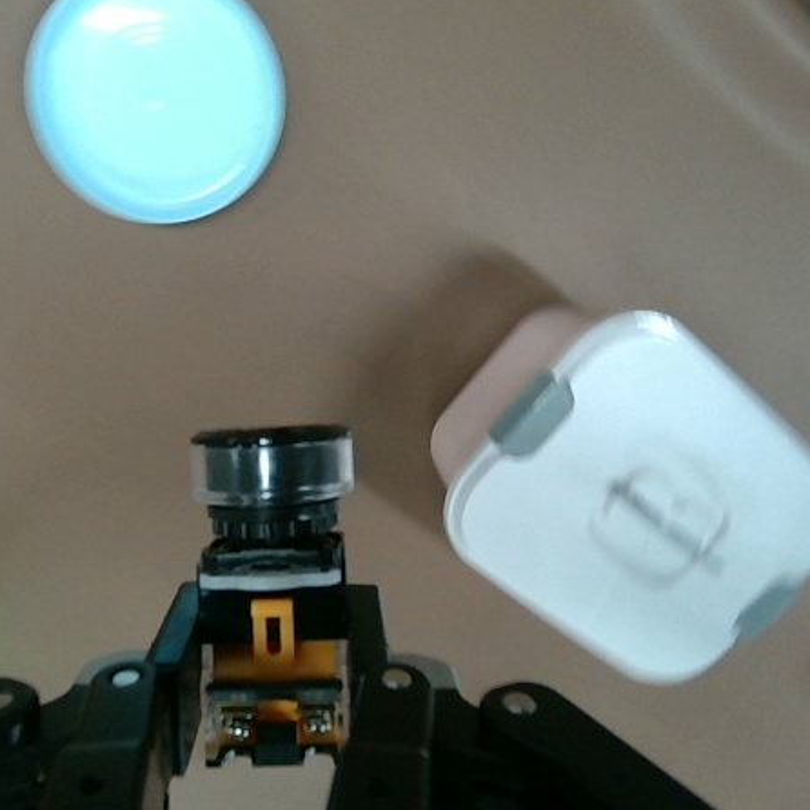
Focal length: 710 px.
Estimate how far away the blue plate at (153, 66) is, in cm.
52.8
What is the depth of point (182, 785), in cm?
79.1
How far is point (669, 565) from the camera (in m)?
0.587
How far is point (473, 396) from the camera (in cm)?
62.1
